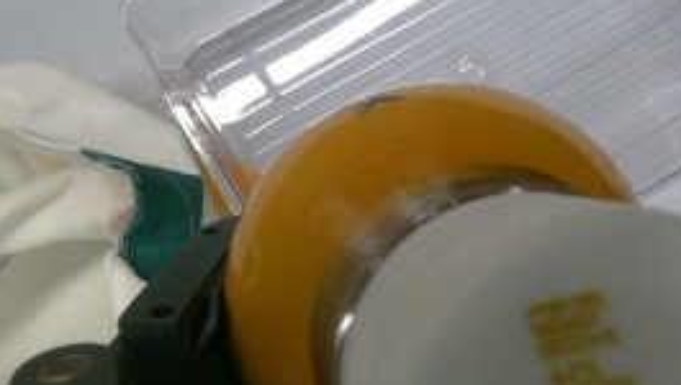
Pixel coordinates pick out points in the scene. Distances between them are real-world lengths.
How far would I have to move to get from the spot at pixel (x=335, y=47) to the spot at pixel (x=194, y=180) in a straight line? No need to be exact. 4 inches
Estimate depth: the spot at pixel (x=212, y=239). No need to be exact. 4 inches
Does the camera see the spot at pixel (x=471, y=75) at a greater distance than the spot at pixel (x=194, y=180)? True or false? true
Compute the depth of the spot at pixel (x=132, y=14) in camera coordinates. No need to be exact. 11 inches
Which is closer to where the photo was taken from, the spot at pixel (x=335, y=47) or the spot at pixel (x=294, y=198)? the spot at pixel (x=294, y=198)
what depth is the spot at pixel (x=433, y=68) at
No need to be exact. 11 inches
